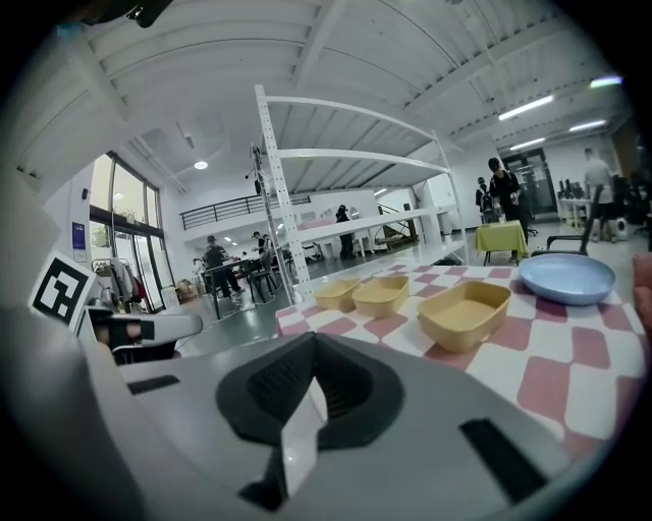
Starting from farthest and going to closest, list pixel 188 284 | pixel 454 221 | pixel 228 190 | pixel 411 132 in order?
pixel 228 190
pixel 188 284
pixel 454 221
pixel 411 132

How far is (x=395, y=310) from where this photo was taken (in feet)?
1.043

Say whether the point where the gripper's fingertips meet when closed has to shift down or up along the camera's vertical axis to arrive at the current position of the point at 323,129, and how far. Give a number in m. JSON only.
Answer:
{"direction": "up", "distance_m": 1.107}

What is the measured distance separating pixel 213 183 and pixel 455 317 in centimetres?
711.5

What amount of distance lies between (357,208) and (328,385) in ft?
14.332

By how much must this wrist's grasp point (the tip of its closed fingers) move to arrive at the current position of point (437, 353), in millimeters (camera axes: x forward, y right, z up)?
(64, 181, -85)

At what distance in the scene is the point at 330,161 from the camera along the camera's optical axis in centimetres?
85.8

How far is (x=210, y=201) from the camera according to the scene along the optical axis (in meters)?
5.010

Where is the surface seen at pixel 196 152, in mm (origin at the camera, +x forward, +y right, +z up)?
(3437, -3832, 3374)

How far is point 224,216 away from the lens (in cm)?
522.6

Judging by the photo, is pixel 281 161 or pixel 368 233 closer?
pixel 281 161

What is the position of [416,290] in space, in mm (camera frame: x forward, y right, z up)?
(393, 279, -88)

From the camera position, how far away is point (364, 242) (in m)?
4.132

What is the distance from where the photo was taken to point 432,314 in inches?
9.68

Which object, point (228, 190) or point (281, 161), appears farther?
point (228, 190)

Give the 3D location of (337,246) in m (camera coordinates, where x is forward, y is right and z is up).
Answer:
(4.650, 0.577, 0.397)

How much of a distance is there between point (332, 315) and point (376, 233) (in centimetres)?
389.0

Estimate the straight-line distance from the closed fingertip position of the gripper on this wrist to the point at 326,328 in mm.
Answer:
260

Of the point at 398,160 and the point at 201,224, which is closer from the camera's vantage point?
the point at 398,160

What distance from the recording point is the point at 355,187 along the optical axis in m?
1.494

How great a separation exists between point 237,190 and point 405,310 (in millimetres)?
6657

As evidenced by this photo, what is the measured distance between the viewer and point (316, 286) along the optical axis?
3.498 feet

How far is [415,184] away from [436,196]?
3106 millimetres

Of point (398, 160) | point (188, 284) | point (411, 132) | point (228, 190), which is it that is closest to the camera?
point (398, 160)

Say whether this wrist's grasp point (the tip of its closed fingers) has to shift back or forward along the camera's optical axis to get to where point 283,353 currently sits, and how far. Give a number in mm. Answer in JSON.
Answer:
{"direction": "back", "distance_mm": 29}

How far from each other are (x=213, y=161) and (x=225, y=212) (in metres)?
1.933

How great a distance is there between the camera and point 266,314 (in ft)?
6.462
